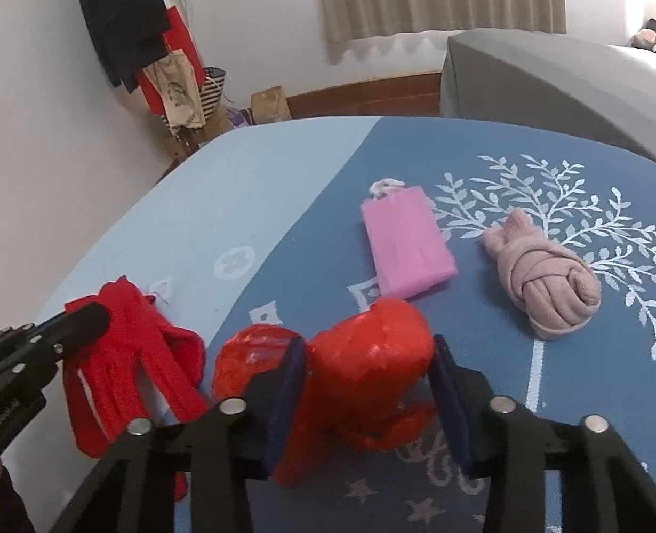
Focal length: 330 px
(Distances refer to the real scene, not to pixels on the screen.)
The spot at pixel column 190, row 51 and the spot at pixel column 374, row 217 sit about 1.378m from each other.
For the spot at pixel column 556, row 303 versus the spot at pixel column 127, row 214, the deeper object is the spot at pixel column 127, row 214.
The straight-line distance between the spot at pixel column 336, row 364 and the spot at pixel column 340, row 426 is 0.029m.
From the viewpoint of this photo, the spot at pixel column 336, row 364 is 0.106m away.
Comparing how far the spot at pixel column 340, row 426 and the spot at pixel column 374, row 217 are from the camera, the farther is the spot at pixel column 374, row 217.
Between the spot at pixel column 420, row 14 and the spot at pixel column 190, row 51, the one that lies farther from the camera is the spot at pixel column 420, row 14.
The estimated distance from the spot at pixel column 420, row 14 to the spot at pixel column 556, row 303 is 1.949m.
